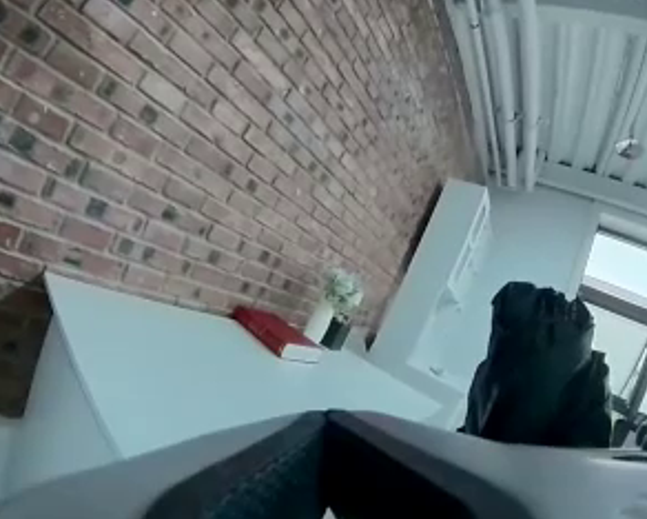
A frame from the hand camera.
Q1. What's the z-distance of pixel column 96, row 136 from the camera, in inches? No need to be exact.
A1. Around 23 in.

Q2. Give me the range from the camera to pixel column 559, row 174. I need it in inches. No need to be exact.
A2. Around 107 in.

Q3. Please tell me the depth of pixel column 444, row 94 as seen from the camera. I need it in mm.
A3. Around 1754 mm.

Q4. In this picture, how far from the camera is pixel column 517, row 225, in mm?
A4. Around 2875 mm.

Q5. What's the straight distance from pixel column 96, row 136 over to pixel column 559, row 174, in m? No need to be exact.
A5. Around 3.46 m.

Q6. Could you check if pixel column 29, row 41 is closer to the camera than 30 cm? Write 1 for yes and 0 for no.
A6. 0

